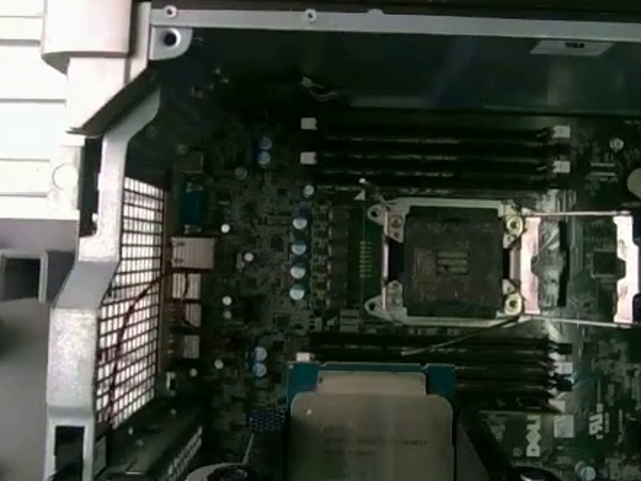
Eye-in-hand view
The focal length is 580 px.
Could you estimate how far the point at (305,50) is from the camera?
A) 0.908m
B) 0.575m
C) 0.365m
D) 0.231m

D

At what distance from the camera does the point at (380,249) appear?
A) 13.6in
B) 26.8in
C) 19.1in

A

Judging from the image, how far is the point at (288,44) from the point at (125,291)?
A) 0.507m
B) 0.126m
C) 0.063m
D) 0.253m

B

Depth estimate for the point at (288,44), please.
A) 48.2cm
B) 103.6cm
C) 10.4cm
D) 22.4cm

D

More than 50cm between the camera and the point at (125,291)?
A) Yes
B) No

B

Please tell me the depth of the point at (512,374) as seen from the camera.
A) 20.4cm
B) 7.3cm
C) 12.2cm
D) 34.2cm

D

